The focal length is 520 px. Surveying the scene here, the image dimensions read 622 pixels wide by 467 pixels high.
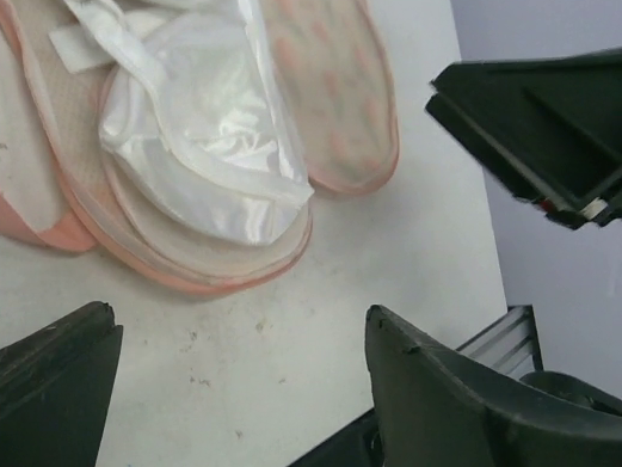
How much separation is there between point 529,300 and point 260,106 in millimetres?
549

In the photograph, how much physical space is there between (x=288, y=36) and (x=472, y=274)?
13.62 inches

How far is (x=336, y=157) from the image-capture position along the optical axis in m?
0.436

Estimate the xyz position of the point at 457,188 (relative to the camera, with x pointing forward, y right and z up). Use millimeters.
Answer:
(614, 166, 51)

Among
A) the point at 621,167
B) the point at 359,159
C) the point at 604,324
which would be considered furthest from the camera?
the point at 604,324

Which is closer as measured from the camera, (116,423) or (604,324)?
(116,423)

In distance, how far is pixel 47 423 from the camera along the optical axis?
0.093 meters

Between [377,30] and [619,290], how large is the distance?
1.419 feet

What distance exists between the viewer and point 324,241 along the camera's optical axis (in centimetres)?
40.8

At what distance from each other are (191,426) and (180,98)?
185 mm

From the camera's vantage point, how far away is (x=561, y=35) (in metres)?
0.655

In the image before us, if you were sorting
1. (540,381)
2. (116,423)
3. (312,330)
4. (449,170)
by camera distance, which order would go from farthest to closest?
(449,170) > (540,381) > (312,330) > (116,423)

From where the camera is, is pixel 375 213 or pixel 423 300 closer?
pixel 375 213

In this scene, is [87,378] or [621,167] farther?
[621,167]

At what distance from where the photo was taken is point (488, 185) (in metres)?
0.721

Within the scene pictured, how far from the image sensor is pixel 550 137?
0.741 feet

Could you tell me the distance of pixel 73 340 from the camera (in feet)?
0.353

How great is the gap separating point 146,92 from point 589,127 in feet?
0.650

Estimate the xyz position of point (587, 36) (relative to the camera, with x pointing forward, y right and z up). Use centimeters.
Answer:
(64.1, 31.8, 22.7)

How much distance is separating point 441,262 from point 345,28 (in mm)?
250

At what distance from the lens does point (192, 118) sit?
27.9 centimetres

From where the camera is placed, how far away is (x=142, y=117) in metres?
0.251

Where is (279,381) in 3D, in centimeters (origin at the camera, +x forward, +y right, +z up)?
(34.9, -2.2, -10.1)
